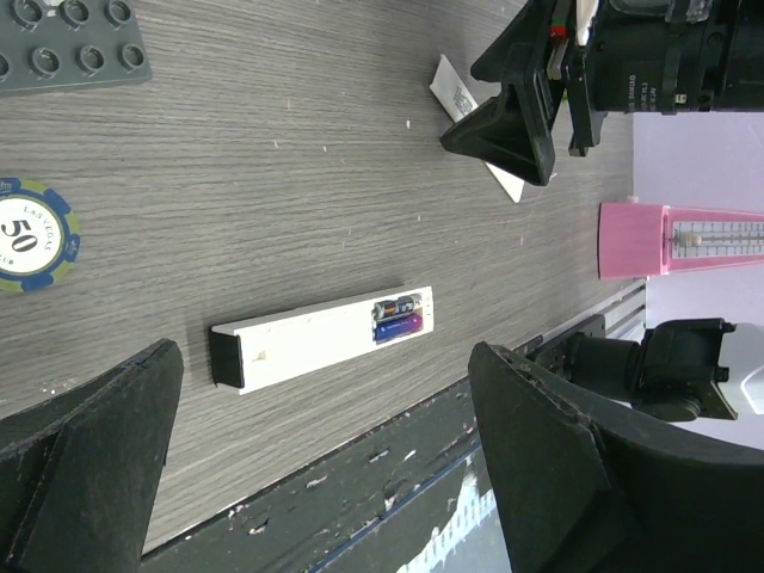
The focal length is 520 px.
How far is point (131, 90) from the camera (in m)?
0.21
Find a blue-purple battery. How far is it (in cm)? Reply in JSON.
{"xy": [405, 325], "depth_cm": 31.0}
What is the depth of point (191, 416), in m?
0.23
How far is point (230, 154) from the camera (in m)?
0.24
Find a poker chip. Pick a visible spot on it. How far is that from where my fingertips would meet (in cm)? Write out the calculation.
Where the fingertips would meet: at (332, 351), depth ≈ 14.9 cm
Poker chip: at (14, 227), depth ≈ 17.9 cm
Forward = object depth - fingertip depth = 17.9 - 14.9 = 3.0 cm
Right of the fingertips ≈ -11.2 cm
Down from the fingertips ≈ -3.9 cm
Total distance = sqrt(forward^2 + right^2 + down^2) = sqrt(3.0^2 + (-11.2)^2 + (-3.9)^2) = 12.2 cm
